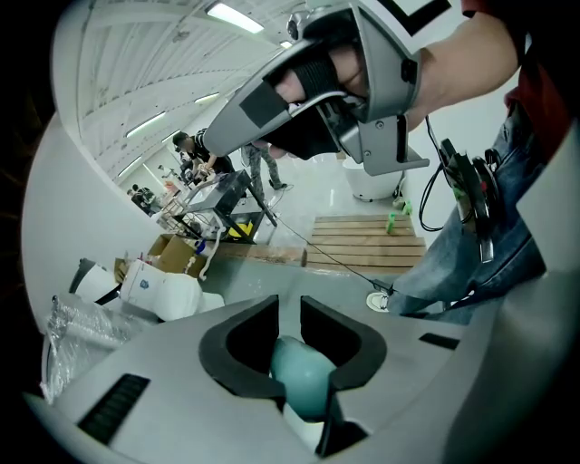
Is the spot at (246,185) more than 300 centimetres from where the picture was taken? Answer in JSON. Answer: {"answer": false}
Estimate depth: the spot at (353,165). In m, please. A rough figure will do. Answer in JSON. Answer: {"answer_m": 1.42}
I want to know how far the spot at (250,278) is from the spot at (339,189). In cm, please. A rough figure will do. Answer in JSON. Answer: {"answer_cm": 172}
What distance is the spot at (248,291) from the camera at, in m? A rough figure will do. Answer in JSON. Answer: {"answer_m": 1.12}
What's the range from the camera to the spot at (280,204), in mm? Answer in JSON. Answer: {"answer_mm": 2264}
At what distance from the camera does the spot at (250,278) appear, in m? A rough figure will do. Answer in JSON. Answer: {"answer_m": 1.19}
